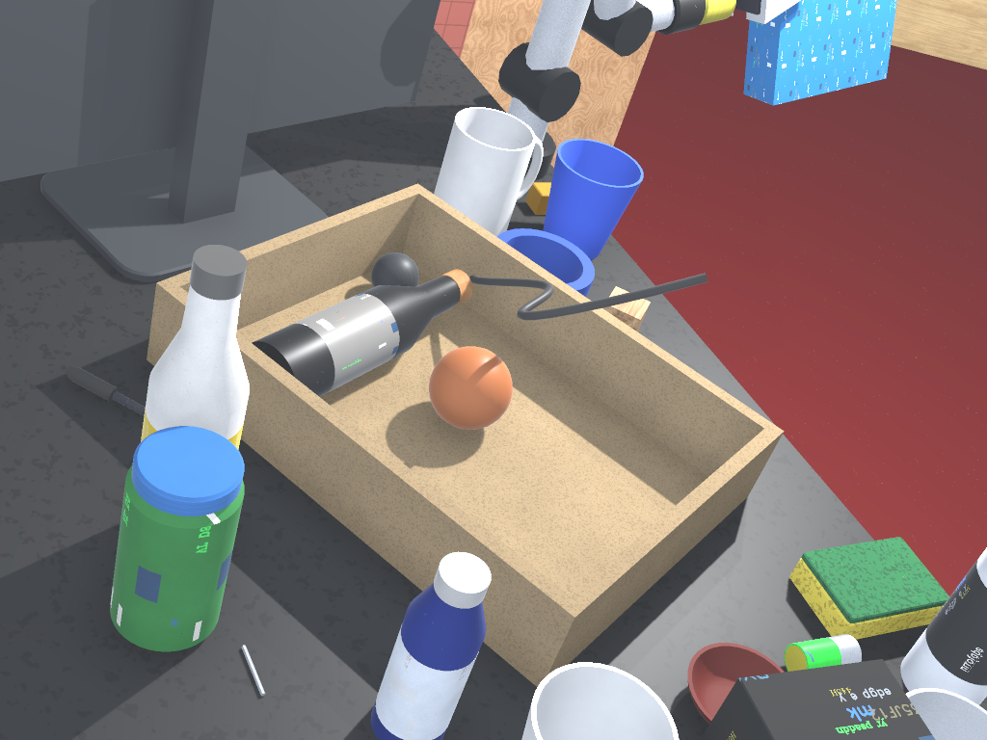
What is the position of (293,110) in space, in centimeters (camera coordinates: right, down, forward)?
(-18.5, -24.1, 115.2)

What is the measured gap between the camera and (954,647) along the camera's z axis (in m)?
0.872

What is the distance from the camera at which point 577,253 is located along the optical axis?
117.0 cm

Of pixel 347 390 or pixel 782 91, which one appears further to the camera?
pixel 782 91

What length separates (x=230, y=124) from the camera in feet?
3.509

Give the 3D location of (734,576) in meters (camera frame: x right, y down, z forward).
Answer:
(0.186, 0.159, 0.956)

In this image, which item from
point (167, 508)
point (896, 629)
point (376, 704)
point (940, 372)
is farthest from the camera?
point (940, 372)

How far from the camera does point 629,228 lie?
2.790 meters

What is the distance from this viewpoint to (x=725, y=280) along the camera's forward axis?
2725mm

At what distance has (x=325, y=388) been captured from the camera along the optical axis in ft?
3.123

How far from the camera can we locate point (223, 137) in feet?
3.518

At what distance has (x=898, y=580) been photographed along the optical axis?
958mm

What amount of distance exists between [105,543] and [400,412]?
0.871 ft

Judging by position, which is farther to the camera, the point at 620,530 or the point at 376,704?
the point at 620,530

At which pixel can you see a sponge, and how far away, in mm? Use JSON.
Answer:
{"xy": [868, 588], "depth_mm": 942}

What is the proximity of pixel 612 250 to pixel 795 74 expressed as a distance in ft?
1.494

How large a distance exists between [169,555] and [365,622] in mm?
168

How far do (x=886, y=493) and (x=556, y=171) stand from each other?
132.4 centimetres

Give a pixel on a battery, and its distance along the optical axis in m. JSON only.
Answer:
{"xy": [822, 652], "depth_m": 0.882}
